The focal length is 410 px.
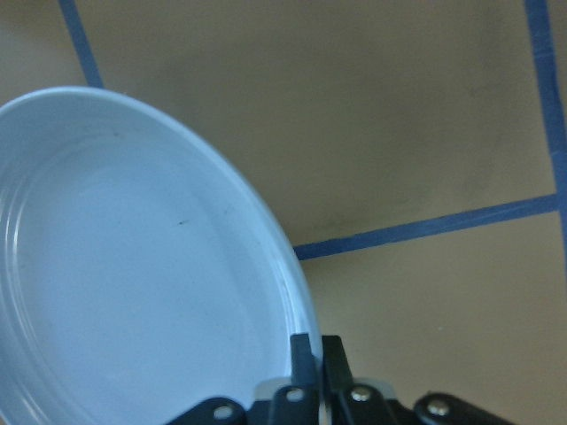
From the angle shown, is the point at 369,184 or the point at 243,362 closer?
the point at 243,362

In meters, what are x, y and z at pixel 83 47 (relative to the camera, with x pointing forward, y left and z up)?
(0.246, 0.121, 0.099)

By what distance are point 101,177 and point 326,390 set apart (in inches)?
5.96

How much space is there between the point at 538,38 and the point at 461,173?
0.248ft

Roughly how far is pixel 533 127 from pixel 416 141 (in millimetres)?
59

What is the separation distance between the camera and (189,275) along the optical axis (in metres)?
0.213

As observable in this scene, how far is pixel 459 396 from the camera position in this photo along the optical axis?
10.19 inches

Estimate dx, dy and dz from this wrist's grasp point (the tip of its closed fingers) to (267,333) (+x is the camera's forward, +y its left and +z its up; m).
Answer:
(0.038, 0.020, 0.000)

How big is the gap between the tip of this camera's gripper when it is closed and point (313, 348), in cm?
1.6

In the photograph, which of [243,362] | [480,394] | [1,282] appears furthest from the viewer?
[480,394]

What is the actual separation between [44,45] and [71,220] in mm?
117

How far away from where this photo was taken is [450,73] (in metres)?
0.216

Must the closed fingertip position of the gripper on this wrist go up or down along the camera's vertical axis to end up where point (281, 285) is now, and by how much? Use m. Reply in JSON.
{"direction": "up", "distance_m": 0.023}

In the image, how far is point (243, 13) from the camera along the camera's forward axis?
22.6cm

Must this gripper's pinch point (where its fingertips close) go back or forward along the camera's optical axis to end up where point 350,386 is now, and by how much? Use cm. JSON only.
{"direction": "back", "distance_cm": 4.3}

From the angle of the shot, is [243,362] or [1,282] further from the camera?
[1,282]

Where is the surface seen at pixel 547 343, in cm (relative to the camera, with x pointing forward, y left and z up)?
(24.1, -15.4, -7.7)

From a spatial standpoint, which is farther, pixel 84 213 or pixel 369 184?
pixel 369 184

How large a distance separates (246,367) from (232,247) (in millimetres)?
59

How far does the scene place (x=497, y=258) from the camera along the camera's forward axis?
0.234 m

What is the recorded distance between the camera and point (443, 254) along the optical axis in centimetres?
23.9

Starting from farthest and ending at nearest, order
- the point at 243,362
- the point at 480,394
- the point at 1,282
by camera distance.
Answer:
the point at 480,394
the point at 1,282
the point at 243,362

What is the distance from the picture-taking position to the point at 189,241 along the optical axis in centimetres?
21.2

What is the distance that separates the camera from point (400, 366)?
0.856 ft

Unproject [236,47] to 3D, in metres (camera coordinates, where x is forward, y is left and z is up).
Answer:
(0.231, 0.027, 0.093)

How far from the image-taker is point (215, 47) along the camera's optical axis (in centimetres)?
23.3

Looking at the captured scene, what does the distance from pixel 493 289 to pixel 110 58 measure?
26.2 cm
